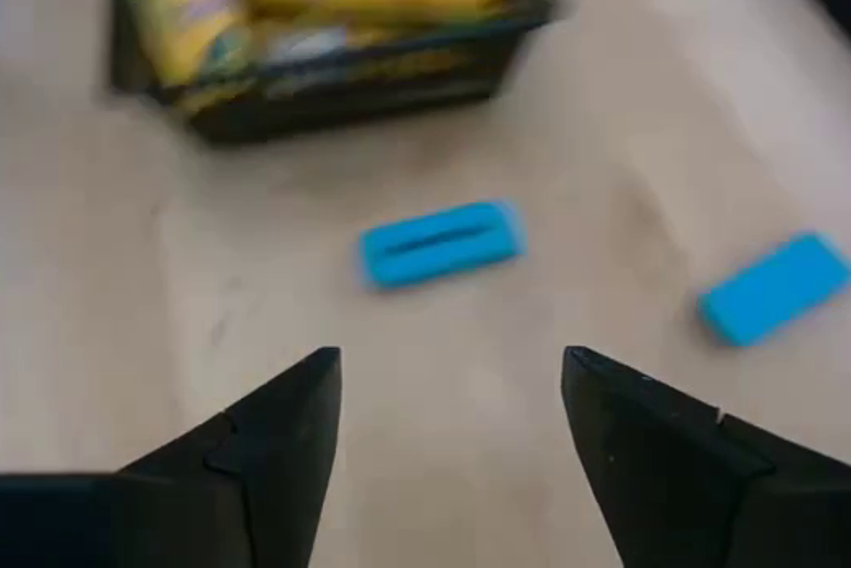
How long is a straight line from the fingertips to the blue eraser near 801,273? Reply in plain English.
5.9 inches, roughly.
